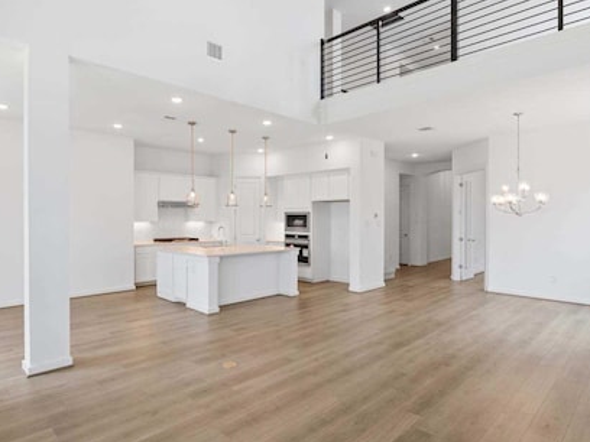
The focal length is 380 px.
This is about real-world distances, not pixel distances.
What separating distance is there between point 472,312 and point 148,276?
615 cm

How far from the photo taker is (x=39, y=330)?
3295 mm

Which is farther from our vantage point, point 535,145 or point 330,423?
point 535,145

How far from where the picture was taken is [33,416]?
2590mm

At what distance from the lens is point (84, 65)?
372 centimetres

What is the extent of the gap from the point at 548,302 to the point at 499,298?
0.71 metres

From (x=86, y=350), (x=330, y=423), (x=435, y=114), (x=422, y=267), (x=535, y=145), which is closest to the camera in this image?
(x=330, y=423)

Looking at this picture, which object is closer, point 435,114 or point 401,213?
point 435,114

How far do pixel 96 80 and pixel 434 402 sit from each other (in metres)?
4.67

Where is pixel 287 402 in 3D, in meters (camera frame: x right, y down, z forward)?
(-0.08, 1.43, 2.95)

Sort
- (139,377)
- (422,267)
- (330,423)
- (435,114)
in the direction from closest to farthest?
(330,423) → (139,377) → (435,114) → (422,267)

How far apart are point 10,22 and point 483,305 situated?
7253 mm

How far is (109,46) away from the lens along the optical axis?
379 centimetres

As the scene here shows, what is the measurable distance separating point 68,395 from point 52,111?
2528 mm

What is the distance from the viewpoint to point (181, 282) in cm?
615

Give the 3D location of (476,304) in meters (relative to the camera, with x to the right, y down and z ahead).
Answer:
(3.00, 1.40, 6.56)

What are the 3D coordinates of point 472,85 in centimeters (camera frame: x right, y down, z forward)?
(216, -167, 486)

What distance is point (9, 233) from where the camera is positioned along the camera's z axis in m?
5.80

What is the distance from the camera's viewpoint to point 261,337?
4.51 metres

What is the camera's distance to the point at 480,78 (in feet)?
15.7

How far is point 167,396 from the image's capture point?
297 centimetres

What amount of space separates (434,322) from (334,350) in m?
1.89

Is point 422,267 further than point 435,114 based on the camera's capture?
Yes
